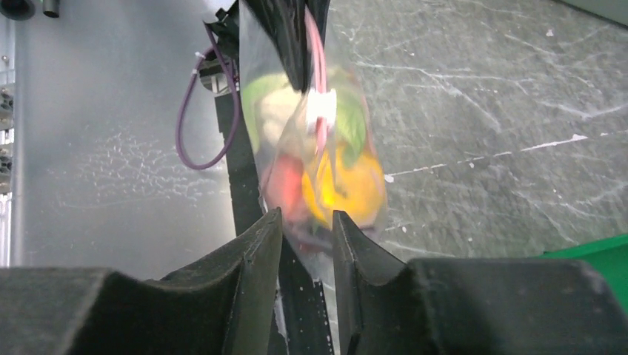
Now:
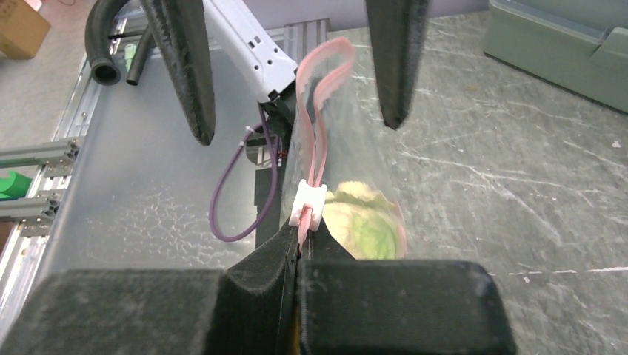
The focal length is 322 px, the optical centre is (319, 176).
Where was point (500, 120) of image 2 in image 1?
[448, 20]
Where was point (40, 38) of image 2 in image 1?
out of view
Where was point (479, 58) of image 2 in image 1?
out of view
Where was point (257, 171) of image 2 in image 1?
[216, 99]
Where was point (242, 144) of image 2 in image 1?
[195, 72]
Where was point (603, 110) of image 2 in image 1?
[540, 0]
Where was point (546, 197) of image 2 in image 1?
[489, 91]
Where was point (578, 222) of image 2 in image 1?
[514, 109]
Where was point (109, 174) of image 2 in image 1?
[57, 122]
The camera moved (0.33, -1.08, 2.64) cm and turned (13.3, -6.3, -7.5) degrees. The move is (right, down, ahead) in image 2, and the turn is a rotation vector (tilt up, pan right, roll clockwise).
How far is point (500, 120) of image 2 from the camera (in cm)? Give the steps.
Match in image 1: (448, 20)
Lens distortion: small
With the camera's turn undone = (448, 20) rotated by (-13.3, 6.3, 7.5) degrees = (494, 118)
Shift in x = 494 - 500 = -6 px, too small to triangulate
Estimated depth ~ 52.5 cm
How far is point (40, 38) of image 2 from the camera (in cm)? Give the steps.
Match in image 1: out of view, so can't triangulate
Estimated depth ~ 221.2 cm
